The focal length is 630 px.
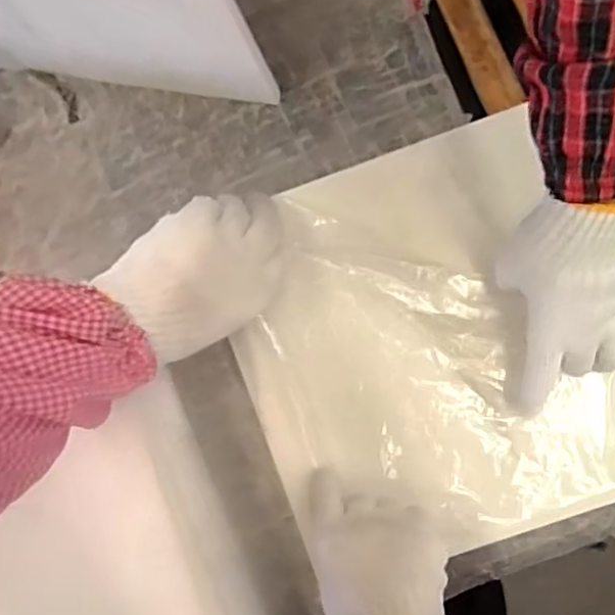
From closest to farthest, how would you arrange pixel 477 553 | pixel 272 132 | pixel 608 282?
pixel 608 282, pixel 477 553, pixel 272 132

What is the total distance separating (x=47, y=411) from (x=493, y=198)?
0.33 metres

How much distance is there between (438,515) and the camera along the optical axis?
46.5 centimetres

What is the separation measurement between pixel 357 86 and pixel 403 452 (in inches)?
11.03

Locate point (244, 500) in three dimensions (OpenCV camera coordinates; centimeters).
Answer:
(-4.7, 15.3, 50.2)

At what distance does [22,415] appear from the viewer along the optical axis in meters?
0.32

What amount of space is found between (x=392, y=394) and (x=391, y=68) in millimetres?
246

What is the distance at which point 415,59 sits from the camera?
1.629 ft

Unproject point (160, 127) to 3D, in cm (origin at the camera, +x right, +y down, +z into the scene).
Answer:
(-10.5, -13.3, 53.3)

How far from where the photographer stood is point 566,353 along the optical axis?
1.318 feet

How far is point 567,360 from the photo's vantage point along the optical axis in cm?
40.5

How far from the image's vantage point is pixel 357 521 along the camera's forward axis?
16.45 inches

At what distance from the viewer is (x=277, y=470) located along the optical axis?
0.49 m

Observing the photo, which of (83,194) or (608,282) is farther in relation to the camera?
(83,194)

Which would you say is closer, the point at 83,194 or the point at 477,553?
the point at 477,553

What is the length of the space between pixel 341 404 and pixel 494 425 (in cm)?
11.9

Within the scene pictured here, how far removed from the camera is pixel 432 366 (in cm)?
47.2

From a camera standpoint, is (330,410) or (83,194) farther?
(83,194)

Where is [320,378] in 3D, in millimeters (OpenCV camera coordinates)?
(12, 56, 489)

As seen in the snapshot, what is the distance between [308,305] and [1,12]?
0.879 ft

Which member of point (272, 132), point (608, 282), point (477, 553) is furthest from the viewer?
point (272, 132)

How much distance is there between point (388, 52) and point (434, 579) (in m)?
0.38

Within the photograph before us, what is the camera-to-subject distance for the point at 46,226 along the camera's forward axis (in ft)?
1.81
